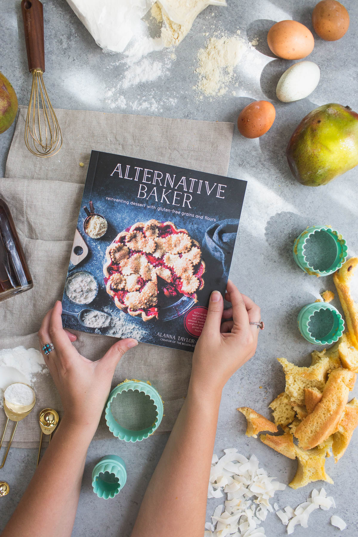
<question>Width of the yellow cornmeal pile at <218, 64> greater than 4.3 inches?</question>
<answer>Nope.</answer>
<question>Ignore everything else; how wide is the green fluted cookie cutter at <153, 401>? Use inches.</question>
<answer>Roughly 3.1 inches.</answer>
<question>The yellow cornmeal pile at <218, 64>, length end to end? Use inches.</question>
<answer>Roughly 3.4 inches.</answer>
